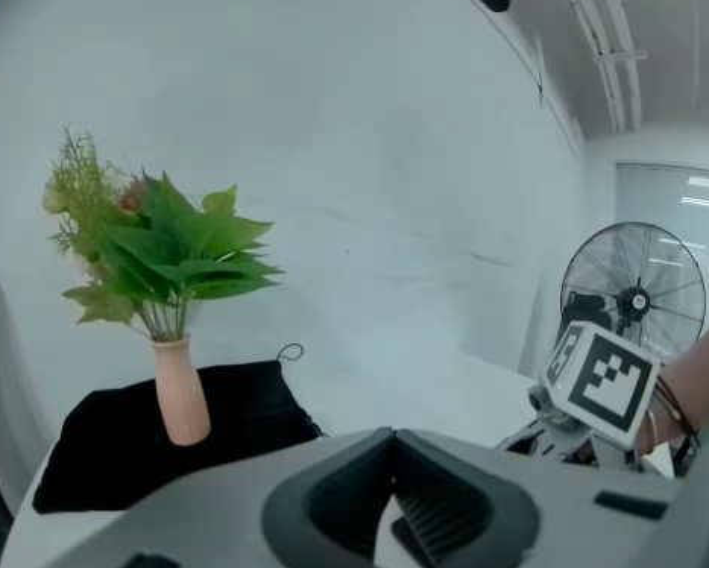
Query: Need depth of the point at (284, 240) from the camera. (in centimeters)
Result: 39.5 centimeters
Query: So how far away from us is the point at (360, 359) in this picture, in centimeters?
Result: 49.2 centimeters
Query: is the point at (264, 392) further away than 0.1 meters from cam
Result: yep
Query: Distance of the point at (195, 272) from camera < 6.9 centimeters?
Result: nope
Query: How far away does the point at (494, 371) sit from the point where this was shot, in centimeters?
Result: 49.6 centimeters
